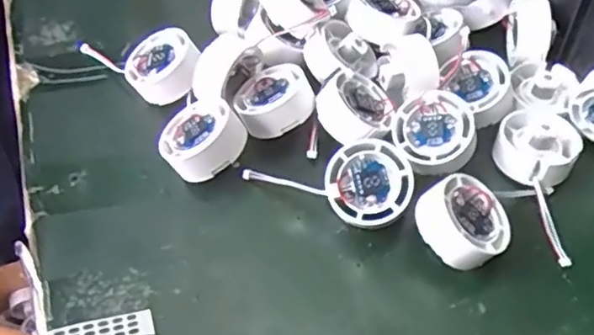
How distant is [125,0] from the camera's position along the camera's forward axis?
68.1 cm

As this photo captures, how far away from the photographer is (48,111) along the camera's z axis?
0.457m

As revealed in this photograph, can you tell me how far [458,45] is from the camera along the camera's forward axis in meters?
0.465

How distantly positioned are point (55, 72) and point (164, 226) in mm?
174

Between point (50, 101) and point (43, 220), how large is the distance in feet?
0.368

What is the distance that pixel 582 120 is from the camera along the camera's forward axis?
446 millimetres

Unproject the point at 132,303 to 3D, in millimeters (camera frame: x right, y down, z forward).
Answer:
(-95, 79, 360)

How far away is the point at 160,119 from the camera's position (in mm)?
453

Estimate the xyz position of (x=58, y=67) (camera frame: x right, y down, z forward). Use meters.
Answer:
(-0.186, -0.078, 0.486)

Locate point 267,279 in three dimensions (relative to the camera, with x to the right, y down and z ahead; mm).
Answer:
(-18, 67, 374)

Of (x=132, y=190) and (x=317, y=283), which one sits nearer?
(x=317, y=283)

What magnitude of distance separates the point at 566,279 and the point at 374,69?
0.203 meters

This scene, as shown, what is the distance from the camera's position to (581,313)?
37.1cm

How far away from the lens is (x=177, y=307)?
0.363 metres

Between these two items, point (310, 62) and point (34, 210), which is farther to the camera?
point (310, 62)

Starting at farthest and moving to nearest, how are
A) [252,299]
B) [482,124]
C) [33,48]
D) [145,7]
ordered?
[145,7], [33,48], [482,124], [252,299]

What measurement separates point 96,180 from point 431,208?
0.219m

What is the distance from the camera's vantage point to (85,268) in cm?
37.1

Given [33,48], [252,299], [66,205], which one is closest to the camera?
[252,299]

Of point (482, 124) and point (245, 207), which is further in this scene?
point (482, 124)

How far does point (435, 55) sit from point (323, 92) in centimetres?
9.0

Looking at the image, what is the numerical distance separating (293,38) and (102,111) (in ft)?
0.494

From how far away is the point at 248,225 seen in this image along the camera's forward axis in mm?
399
